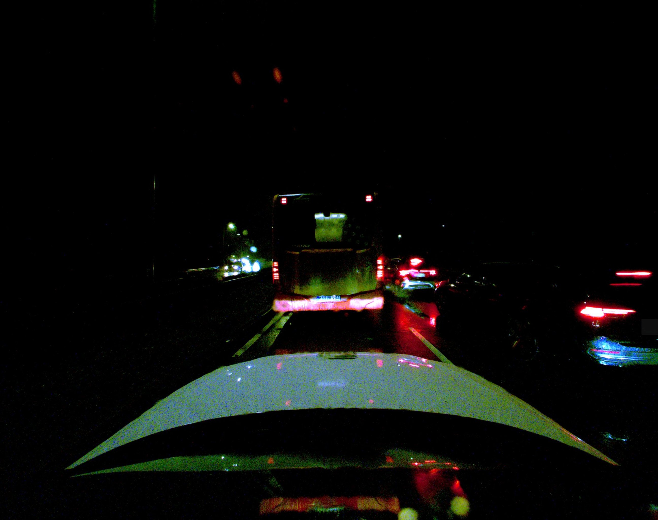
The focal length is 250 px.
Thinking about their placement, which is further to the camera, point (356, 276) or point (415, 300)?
point (415, 300)

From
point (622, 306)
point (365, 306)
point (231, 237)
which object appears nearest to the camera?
point (622, 306)

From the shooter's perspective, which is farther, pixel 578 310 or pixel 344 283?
pixel 344 283

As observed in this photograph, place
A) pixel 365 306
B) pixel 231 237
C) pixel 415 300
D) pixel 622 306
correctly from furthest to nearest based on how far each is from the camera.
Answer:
pixel 231 237 → pixel 415 300 → pixel 365 306 → pixel 622 306

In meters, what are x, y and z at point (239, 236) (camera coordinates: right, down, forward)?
(-25.17, -5.91, 65.48)

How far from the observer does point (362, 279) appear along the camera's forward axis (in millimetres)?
5486

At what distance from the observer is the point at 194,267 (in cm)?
3014

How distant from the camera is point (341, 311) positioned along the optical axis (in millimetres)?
5419

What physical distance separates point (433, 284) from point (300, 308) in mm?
6597

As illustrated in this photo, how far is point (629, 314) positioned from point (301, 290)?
484 centimetres

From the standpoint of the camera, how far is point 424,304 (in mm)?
8174

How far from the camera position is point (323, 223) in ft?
18.0

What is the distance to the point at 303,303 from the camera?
5.48m

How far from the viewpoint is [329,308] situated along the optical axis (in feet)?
17.8

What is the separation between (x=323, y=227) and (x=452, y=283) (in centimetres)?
337

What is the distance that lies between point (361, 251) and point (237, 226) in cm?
6606

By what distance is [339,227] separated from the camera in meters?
5.50

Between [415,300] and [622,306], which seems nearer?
[622,306]

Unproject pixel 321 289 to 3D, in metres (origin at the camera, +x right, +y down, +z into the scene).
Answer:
(-0.27, 0.68, 5.46)

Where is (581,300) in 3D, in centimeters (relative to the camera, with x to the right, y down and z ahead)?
(297, 49, 294)

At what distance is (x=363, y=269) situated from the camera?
5.49 metres

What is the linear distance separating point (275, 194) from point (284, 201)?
0.27 m

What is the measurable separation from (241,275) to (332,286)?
660 centimetres
